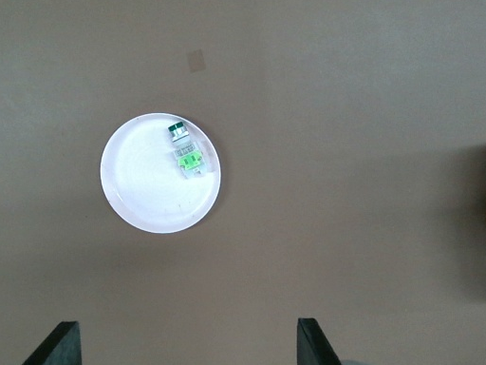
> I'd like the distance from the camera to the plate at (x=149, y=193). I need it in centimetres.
58 centimetres
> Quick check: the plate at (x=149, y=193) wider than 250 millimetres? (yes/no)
no
